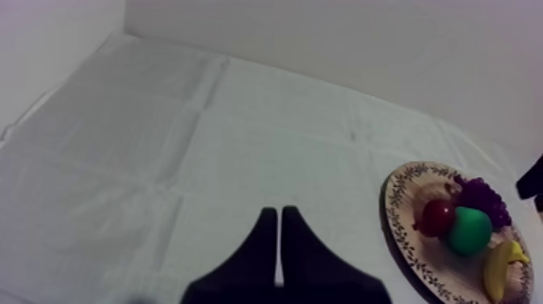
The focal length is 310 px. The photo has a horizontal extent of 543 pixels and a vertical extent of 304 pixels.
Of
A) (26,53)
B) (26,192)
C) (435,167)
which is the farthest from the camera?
(435,167)

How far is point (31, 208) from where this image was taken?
26.7 cm

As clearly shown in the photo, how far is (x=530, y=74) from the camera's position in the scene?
629mm

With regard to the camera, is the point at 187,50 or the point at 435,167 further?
the point at 187,50

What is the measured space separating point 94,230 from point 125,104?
231 mm

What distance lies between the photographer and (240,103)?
1.726ft

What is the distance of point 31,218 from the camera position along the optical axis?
25.9 cm

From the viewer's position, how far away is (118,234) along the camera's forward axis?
0.943 feet

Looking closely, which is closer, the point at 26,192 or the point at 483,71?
the point at 26,192

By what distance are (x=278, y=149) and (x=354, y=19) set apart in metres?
0.341

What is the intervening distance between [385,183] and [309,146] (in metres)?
0.131

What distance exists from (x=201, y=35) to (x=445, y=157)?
0.582 meters

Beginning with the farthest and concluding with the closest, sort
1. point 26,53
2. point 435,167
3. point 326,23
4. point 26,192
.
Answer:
1. point 326,23
2. point 435,167
3. point 26,53
4. point 26,192

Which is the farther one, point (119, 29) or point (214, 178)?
point (119, 29)

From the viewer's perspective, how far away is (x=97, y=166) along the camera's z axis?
1.127ft

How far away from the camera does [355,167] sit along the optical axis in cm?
47.5

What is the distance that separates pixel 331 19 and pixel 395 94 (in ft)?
0.768

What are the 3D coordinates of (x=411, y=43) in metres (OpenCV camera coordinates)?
(0.309, -0.246, 0.609)

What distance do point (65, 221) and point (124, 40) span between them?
464 mm

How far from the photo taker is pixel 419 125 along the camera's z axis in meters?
0.651

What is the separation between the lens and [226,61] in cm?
62.2

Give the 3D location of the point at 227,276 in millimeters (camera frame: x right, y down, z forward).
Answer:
(-11, 29, 71)

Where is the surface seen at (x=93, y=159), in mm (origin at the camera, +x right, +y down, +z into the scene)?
(-225, 6, 349)
